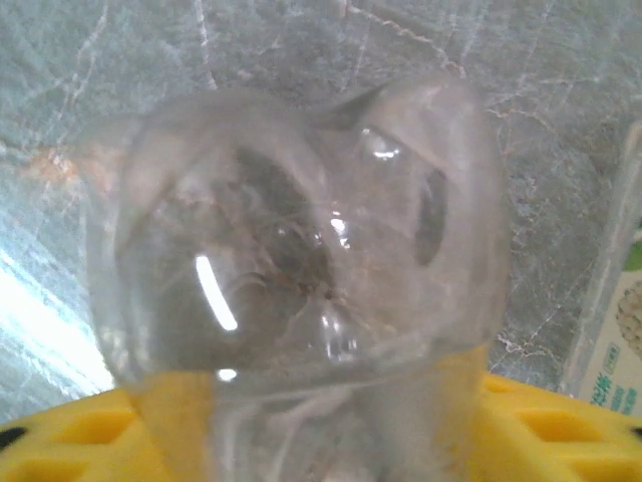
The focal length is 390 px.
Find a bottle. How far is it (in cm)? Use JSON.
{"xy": [304, 263], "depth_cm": 9.5}
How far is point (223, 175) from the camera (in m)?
0.086
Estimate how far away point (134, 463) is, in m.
0.059
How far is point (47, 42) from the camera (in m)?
0.075
